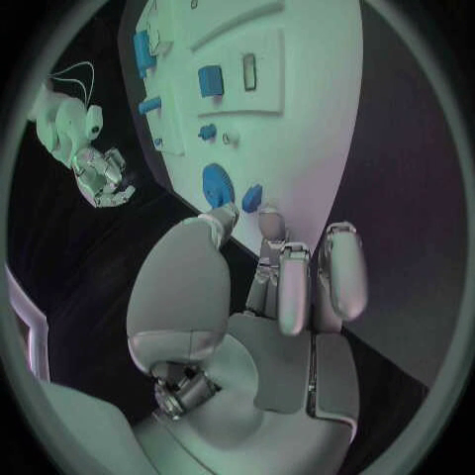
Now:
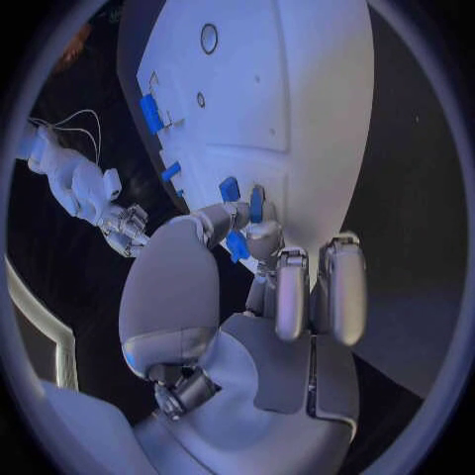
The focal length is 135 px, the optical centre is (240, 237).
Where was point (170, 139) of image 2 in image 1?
[159, 76]
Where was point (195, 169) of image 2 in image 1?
[179, 97]
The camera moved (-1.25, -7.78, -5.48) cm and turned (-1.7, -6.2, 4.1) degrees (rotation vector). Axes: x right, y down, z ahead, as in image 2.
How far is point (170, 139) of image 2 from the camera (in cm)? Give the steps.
Match in image 1: (159, 76)
Lens distortion: too large to triangulate
Estimated depth ≈ 21.4 cm
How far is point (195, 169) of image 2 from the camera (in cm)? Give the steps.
Match in image 1: (179, 97)
Lens distortion: too large to triangulate
Estimated depth ≈ 20.8 cm
